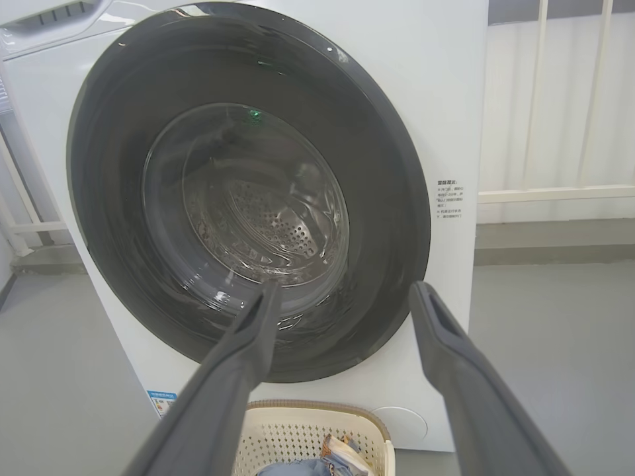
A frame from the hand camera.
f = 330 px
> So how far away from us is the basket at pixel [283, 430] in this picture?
553 millimetres.
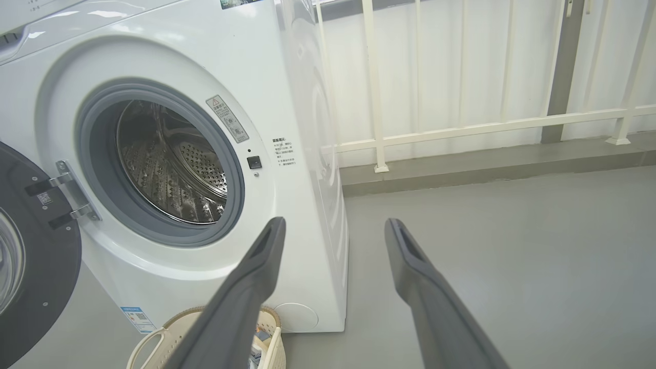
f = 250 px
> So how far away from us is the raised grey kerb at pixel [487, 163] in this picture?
1193 millimetres.
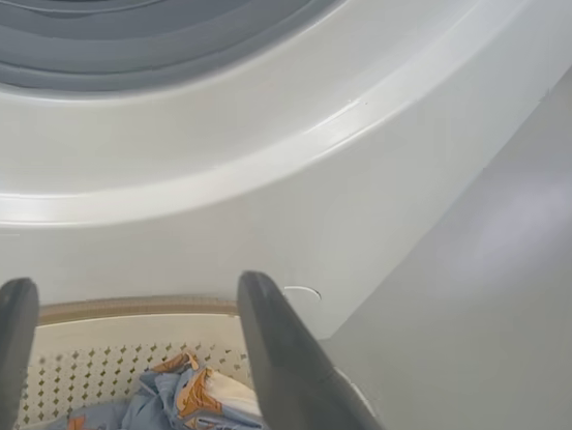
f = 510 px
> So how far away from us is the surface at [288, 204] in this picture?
338 millimetres.
